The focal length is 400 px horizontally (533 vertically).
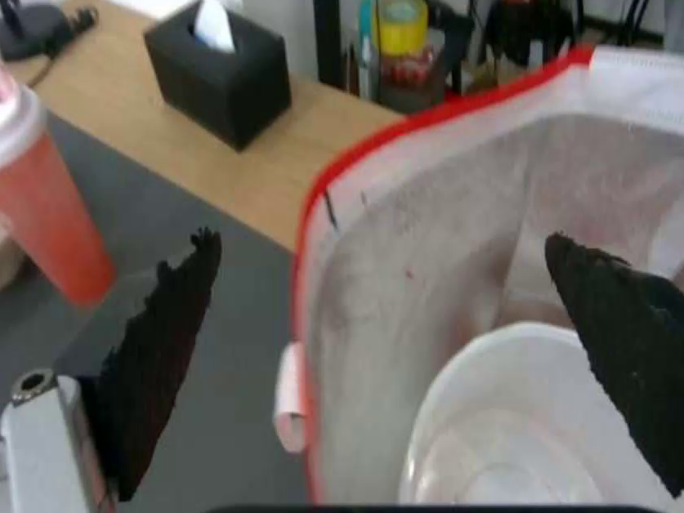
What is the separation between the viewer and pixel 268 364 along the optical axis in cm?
44.2

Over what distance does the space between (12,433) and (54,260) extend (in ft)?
1.489

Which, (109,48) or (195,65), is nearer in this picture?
(195,65)

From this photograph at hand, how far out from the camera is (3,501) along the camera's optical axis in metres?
0.065

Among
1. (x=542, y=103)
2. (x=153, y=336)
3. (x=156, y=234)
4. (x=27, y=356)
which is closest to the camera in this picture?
(x=153, y=336)

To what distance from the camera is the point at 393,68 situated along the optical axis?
835mm

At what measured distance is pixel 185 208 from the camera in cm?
56.7

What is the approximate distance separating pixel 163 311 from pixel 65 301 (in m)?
0.504

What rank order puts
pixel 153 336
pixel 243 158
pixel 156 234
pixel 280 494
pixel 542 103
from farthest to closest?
pixel 243 158 > pixel 156 234 > pixel 280 494 > pixel 542 103 > pixel 153 336

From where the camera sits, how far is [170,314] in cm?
9.3

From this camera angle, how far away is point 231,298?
487 mm

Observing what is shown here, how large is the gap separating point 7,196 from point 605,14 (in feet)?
9.118

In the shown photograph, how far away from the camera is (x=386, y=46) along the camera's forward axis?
818mm

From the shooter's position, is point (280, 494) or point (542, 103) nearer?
point (542, 103)

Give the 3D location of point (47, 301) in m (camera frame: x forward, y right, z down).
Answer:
(0.497, -0.362, 0.041)

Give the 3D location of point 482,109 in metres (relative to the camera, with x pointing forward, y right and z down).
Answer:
(0.187, 0.068, -0.053)

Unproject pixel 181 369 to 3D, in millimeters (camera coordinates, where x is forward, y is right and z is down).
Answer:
(99, -40, 21)

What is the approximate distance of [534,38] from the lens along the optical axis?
6.091ft

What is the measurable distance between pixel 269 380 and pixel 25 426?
1.244 ft

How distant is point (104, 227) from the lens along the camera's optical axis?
556 millimetres

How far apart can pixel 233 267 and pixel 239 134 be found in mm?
183

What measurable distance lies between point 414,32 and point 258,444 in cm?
67.0

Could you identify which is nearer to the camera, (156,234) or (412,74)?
(156,234)
